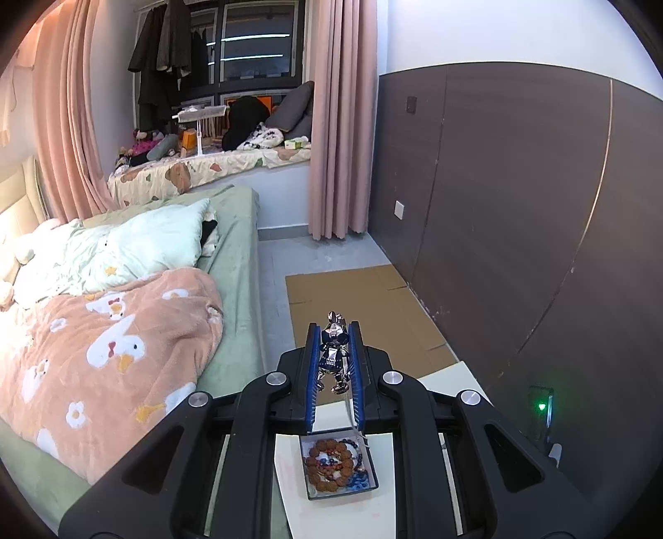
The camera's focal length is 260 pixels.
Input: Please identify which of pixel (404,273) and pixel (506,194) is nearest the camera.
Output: Pixel (506,194)
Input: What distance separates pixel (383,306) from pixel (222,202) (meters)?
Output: 1.03 m
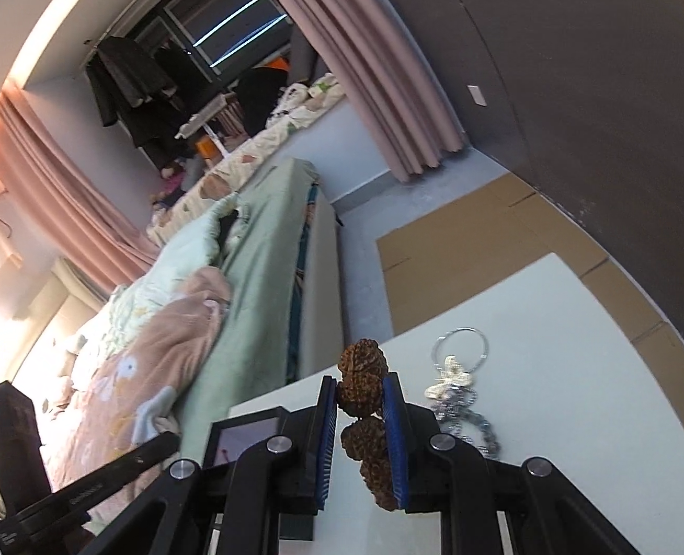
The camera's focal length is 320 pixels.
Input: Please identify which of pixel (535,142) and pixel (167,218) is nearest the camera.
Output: Pixel (535,142)
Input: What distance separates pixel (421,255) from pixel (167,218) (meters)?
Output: 1.61 m
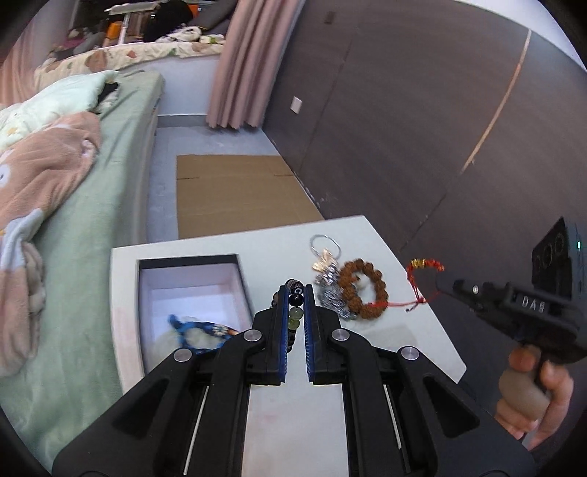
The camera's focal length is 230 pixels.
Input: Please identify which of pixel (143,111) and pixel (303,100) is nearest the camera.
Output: Pixel (143,111)
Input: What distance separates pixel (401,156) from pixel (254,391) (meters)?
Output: 0.81 m
